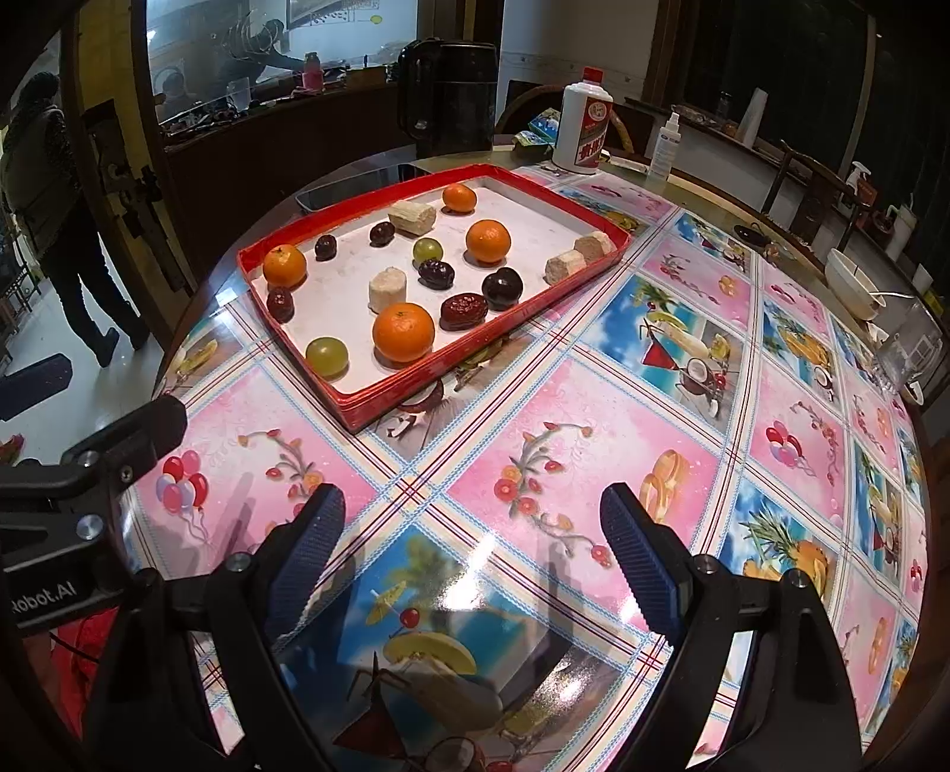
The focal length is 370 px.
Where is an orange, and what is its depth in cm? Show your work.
Location: (404, 331)
Endpoints: (374, 342), (433, 322)
Span in the image = sqrt((433 - 374)^2 + (342 - 322)^2) = 62 px
Real span: about 3.6 cm
Depth = focal length * real span / span in the image = 370 * 3.6 / 62 = 21.5 cm
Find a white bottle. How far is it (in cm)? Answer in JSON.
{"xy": [585, 108], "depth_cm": 39.5}
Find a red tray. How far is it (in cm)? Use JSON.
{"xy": [357, 405], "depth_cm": 17.1}
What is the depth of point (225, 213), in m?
0.912
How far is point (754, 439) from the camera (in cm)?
20.4
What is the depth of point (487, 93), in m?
0.485
